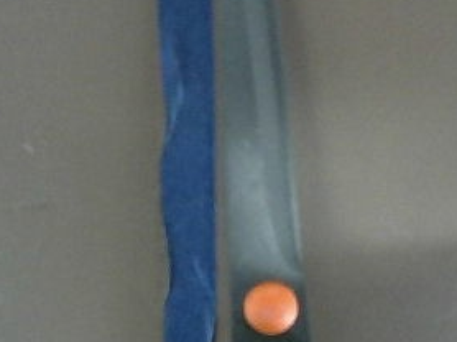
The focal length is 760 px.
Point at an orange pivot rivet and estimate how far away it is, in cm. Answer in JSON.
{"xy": [270, 306], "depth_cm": 14.7}
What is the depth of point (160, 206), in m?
0.148
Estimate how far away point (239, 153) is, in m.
0.144
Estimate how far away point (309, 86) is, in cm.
14.2
